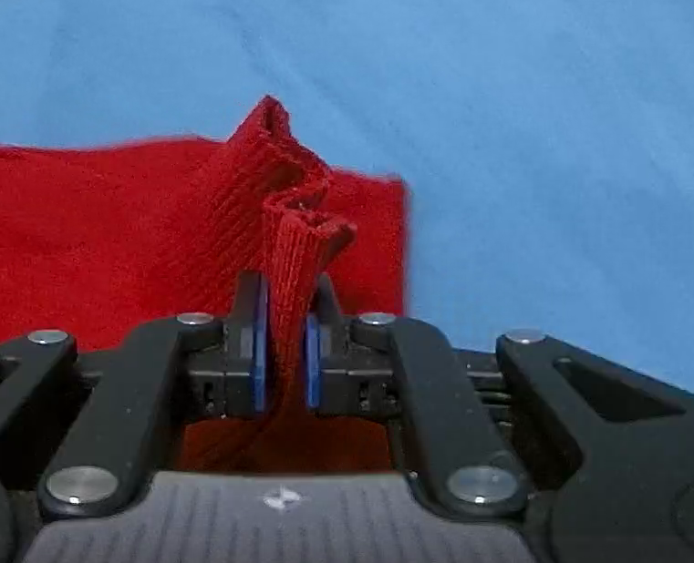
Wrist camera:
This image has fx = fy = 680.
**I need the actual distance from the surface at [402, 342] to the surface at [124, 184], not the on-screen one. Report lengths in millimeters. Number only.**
187

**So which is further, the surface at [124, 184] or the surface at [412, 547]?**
surface at [124, 184]

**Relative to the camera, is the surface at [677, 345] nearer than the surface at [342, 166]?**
Yes.

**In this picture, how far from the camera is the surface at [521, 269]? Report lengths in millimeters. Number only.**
224

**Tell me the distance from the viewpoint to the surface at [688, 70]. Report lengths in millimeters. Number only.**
274

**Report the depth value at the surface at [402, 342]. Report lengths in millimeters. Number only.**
98

